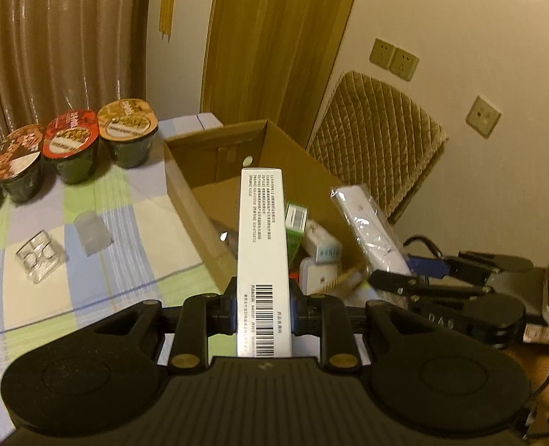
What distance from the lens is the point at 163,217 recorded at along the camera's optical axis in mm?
463

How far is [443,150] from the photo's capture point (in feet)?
2.23

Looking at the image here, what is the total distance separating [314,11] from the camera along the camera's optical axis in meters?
0.65

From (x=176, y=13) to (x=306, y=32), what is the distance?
0.45 meters

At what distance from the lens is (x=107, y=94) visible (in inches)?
45.61

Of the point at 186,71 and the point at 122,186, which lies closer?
the point at 122,186

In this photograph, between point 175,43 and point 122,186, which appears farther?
point 175,43

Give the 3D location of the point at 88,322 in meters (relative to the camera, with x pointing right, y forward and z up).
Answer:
(-0.267, 0.305, -0.146)

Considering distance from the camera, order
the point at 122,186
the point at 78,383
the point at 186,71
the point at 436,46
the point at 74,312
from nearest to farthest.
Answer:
the point at 78,383, the point at 74,312, the point at 122,186, the point at 436,46, the point at 186,71

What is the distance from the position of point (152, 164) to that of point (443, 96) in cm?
80.0

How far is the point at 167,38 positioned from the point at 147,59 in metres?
0.39

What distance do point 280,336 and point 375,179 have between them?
31.76 inches

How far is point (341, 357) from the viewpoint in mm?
64

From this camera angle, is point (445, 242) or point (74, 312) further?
point (445, 242)

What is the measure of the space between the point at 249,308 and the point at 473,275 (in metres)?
0.21

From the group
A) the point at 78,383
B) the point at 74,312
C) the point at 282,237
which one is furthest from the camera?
the point at 74,312

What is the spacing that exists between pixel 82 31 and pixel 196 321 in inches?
58.99

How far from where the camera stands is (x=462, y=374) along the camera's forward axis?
0.154 ft

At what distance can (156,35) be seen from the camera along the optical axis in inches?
35.19

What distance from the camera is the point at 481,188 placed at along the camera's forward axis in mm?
613

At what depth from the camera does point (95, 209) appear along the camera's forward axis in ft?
1.42

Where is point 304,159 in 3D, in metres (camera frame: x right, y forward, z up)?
(0.052, 0.463, 0.111)

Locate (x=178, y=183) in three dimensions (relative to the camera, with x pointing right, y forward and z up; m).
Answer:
(-0.144, 0.386, 0.060)
